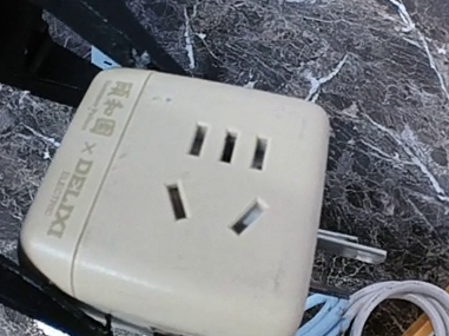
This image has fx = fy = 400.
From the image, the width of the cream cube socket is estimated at 5.4 cm.
